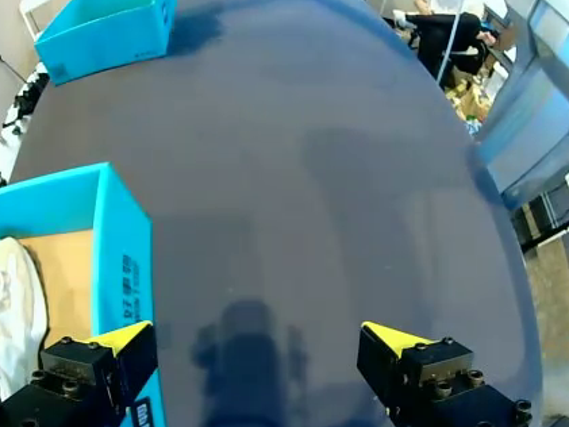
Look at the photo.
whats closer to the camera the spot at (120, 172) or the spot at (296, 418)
The nearer one is the spot at (296, 418).
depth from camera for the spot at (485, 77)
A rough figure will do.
About 73 inches.
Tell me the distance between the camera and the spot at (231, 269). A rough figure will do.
Depth: 14 inches.
